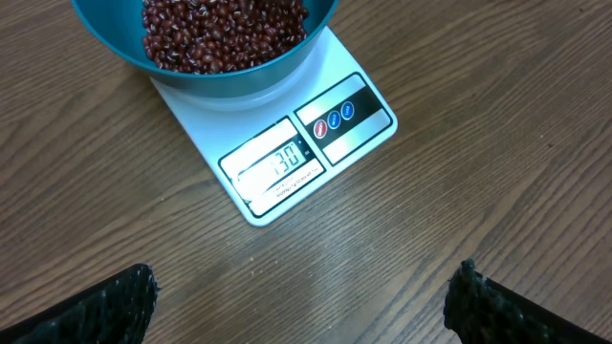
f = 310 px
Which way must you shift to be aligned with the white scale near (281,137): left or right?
Left
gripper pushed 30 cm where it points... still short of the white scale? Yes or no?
No
